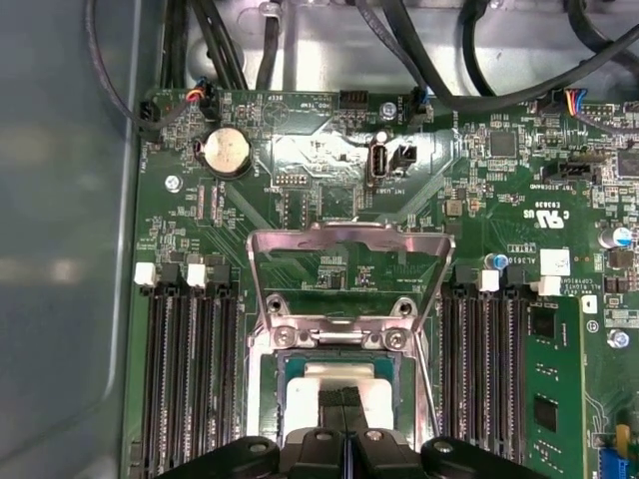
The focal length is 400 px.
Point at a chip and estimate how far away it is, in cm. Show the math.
Position in the image: (502, 140)
Edges: (489, 144), (515, 144)
Size in pixels = 515 - 489 = 26 px
Real size ~ 1.2 cm
Depth = focal length * real size / size in pixels = 400 * 1.2 / 26 = 18.5 cm
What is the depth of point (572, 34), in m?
0.196
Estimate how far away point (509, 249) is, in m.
0.173
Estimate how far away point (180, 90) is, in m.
0.179
